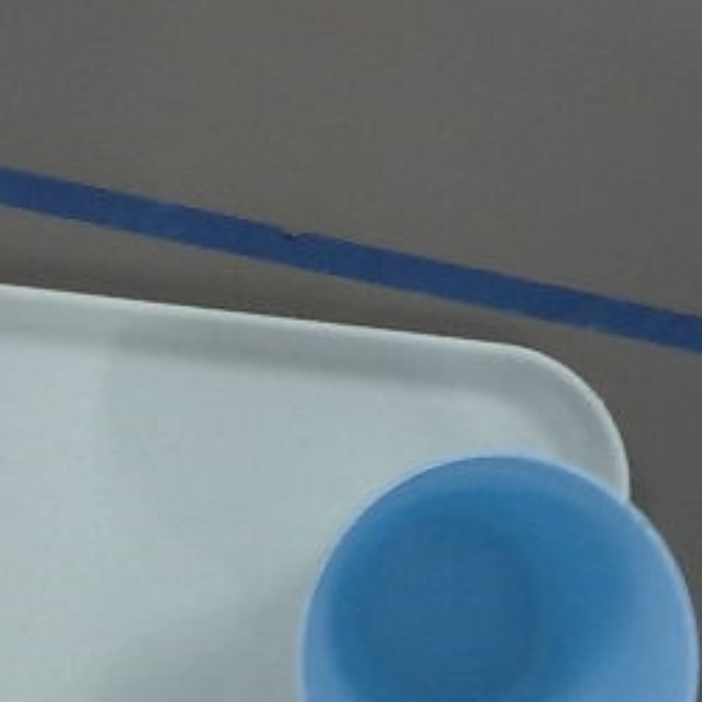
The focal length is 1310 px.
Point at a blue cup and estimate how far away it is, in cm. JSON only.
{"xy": [501, 627], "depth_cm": 32.1}
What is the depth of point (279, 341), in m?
0.33
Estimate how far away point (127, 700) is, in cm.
31.0
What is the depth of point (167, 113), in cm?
34.4
